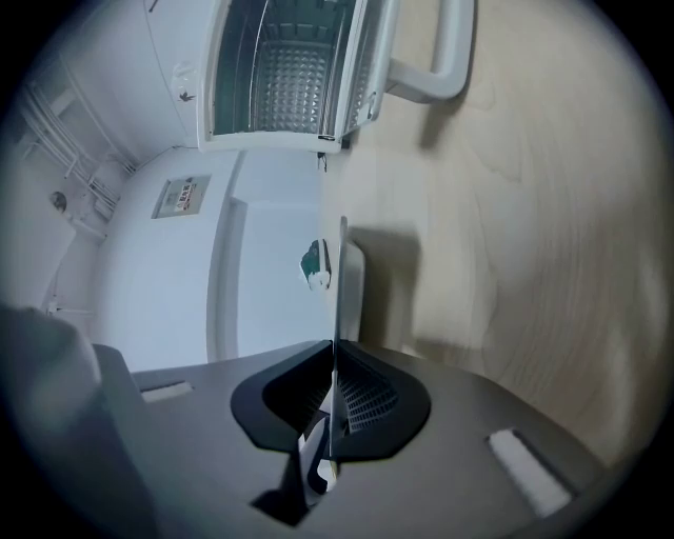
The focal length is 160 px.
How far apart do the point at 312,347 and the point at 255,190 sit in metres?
1.470

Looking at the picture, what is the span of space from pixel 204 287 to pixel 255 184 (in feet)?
3.013

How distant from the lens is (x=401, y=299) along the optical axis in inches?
5.22

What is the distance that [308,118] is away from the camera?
34.5cm

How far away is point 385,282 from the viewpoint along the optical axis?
159 mm

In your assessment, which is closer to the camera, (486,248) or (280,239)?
(486,248)

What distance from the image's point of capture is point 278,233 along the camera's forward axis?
122.2cm

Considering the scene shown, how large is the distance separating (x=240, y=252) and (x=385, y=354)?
1.298 meters

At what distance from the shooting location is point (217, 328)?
0.932 metres

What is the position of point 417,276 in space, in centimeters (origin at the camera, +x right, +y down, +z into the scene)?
(5.9, 0.9, 11.3)

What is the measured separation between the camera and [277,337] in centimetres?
102.2

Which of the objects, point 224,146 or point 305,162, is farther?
point 305,162

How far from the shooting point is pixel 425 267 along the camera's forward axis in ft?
0.345

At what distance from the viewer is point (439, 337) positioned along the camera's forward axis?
0.293 ft

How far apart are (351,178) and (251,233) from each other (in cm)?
116.1

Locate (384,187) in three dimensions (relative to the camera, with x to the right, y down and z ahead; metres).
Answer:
(0.048, -0.080, 0.154)

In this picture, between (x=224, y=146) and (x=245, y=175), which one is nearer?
(x=224, y=146)

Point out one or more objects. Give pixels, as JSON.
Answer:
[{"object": "wire rack", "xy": [291, 79]}]
